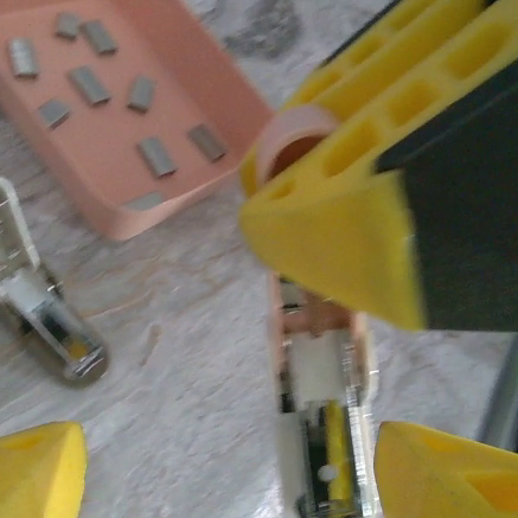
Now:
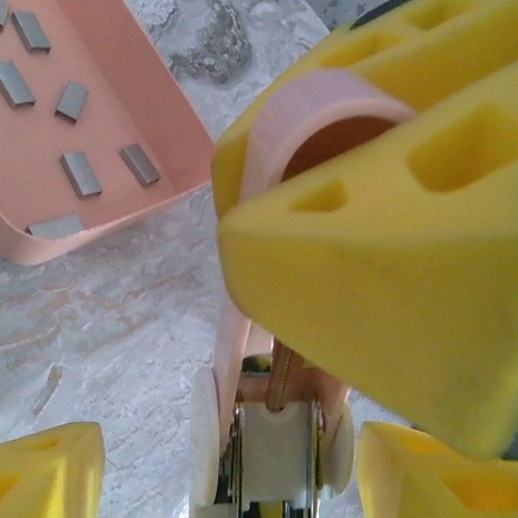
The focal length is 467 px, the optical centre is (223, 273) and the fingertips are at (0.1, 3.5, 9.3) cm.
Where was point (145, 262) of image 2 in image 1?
[221, 230]
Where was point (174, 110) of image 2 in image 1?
[233, 88]
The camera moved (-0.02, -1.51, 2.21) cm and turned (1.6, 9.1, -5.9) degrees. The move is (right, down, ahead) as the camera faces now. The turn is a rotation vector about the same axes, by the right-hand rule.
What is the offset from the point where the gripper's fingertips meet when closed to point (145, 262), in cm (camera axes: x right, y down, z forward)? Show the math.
Same point in image 1: (221, 230)
Lens distortion: small
Without the rotation = (221, 230) rotated by (-1.6, -9.1, 5.9) degrees = (150, 239)
Disparity in y = 239 − 262 = -23 px
Pixels from centre = 239 − 273 = -34 px
Depth = (focal length × move down − pixels from centre × move ahead) ÷ disparity = (467 × (-1.51) − (-34) × 2.21) ÷ (-23) = (-705.17 − (-75.14)) ÷ (-23) = -630.03 ÷ (-23) = 27.4 cm
Right of the camera = (x − centre x) × depth ÷ focal length = (145 − 223) × 27.4 ÷ 467 = -4.6 cm
Down from the camera = (y − centre y) × depth ÷ focal length = (262 − 273) × 27.4 ÷ 467 = -0.6 cm
From the fingertips = (right, down, depth) − fingertips = (-4.6, -0.6, 27.4) − (0.1, 3.5, 9.3) = (-4.7, -4.1, 18.1) cm
Is that point where the fingertips would close? no
